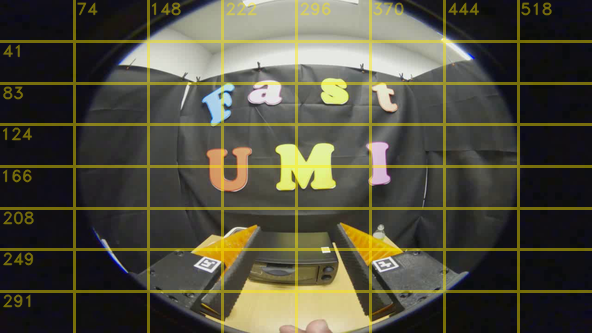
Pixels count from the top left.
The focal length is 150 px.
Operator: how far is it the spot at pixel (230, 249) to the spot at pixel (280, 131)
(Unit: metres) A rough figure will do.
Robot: Approx. 0.87 m.
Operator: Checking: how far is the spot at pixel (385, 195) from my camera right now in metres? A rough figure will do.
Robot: Approx. 0.86 m.
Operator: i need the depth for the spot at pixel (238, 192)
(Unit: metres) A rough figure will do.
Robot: Approx. 0.86 m.
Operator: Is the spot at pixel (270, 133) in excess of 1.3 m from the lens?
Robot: No.
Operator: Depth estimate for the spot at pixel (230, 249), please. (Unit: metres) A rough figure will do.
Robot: Approx. 0.09 m.
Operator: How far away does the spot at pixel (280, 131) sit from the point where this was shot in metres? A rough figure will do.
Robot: Approx. 0.89 m.
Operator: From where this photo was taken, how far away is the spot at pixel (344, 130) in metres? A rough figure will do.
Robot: Approx. 0.90 m.
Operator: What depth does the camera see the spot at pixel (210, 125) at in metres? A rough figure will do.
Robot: Approx. 0.88 m.
